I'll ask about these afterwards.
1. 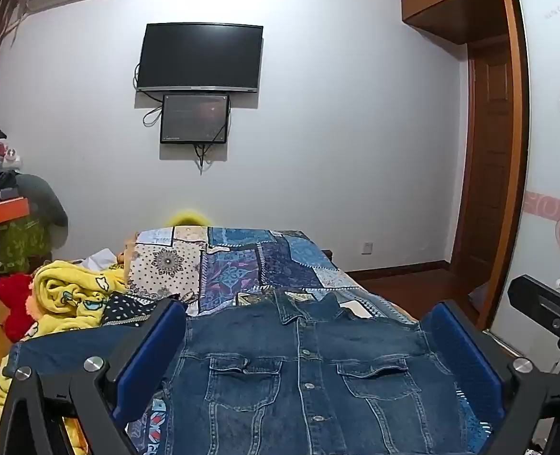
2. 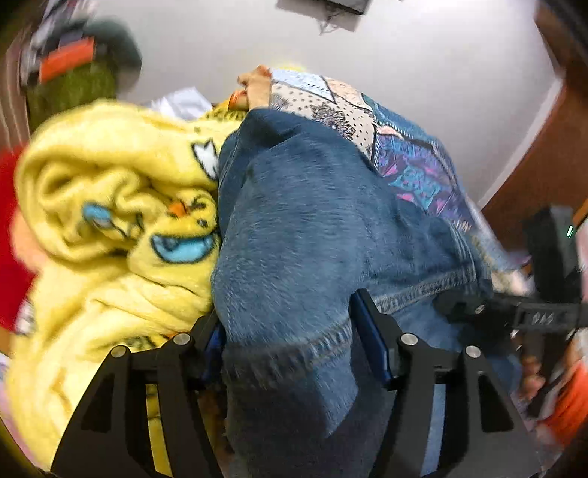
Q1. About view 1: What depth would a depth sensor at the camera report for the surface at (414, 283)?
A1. 6.8 feet

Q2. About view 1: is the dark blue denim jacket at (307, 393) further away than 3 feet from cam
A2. nope

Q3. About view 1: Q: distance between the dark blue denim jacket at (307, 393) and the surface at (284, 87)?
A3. 5.6 feet

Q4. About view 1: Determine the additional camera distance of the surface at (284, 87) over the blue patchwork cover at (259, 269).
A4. 2.6 feet

